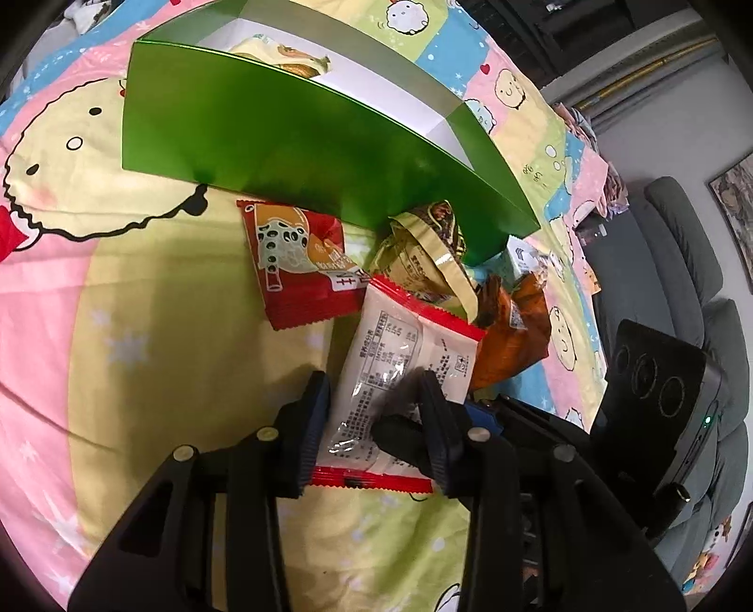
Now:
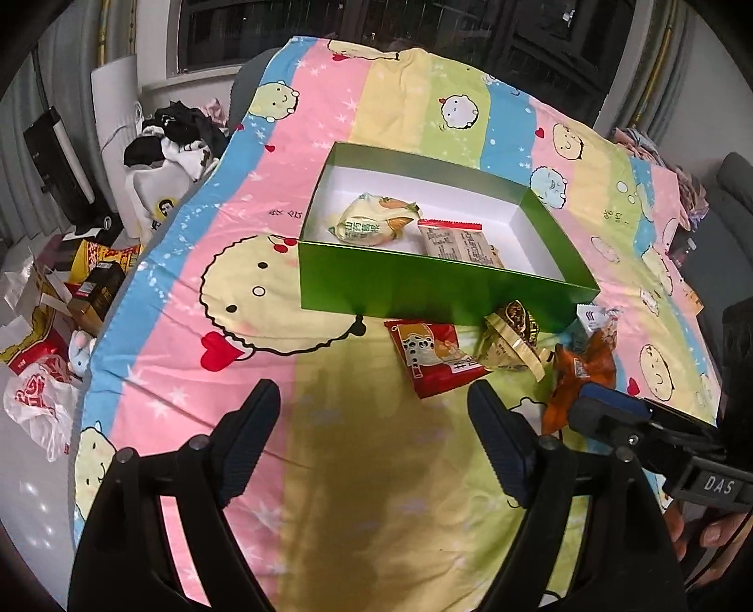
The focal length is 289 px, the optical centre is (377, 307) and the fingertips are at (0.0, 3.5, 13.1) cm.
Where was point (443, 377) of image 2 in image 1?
[316, 296]
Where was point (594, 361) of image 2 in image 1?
[527, 310]
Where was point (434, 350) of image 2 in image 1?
[306, 249]
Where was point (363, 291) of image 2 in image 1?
[213, 140]
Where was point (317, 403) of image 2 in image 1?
[111, 324]
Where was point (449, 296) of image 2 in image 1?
[341, 181]
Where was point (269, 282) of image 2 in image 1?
[94, 133]
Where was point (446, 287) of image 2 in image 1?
[340, 167]
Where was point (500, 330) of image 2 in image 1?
[418, 234]
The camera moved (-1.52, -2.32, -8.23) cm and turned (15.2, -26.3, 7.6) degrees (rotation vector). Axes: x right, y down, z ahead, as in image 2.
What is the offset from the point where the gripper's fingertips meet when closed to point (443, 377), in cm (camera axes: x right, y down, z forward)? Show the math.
Match in image 1: (316, 296)
Lens distortion: too large to triangulate
Estimated depth ≈ 19.2 cm
Right of the camera ≈ 4.6 cm
Down from the camera ≈ 4.8 cm
From the fingertips = (right, down, depth) − fingertips = (4.6, 4.8, 19.2) − (0.0, 3.5, 13.1) = (4.6, 1.3, 6.1) cm
Would closing now pinch that exact spot? no
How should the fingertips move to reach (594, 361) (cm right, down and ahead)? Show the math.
Match in image 1: (527, 310)
Lens distortion: too large to triangulate
Estimated depth ≈ 19.2 cm
Right of the camera ≈ 18.4 cm
Down from the camera ≈ 4.6 cm
From the fingertips = (right, down, depth) − fingertips = (18.4, 4.6, 19.2) − (0.0, 3.5, 13.1) = (18.4, 1.1, 6.1) cm
Would closing now pinch that exact spot? no
